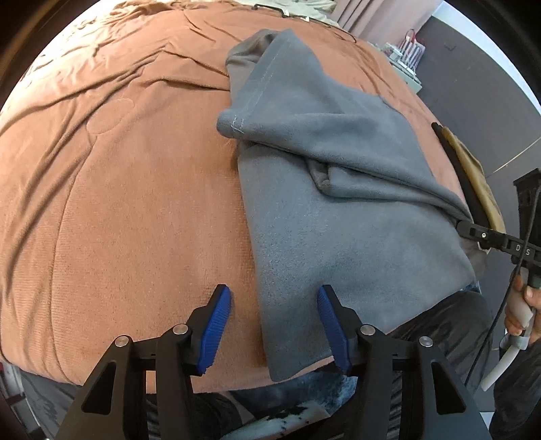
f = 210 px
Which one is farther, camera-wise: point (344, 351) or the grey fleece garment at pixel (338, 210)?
the grey fleece garment at pixel (338, 210)

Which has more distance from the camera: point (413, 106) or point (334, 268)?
point (413, 106)

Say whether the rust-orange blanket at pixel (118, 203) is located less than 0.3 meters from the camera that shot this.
yes

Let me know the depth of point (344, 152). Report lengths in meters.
0.146 meters

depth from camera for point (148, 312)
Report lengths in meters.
0.098 meters

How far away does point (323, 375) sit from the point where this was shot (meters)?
0.507 meters

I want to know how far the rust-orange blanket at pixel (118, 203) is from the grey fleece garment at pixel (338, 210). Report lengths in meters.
0.153 meters

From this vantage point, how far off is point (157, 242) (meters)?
0.113 meters

